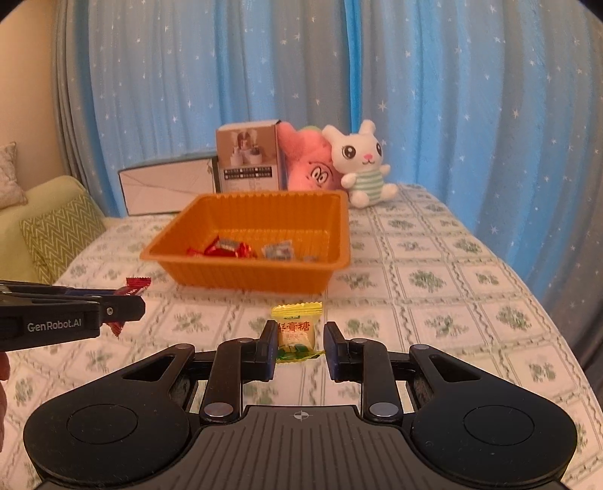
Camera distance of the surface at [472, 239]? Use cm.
Estimated at 44.8 centimeters.
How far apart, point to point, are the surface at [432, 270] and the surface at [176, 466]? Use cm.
roughly 41.1 centimeters
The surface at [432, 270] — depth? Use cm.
Maybe 38.6 centimeters.
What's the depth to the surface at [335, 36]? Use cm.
It's 56.7 centimeters away.
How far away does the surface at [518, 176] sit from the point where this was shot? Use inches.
Its depth is about 24.4 inches.
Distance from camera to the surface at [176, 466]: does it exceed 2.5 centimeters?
yes
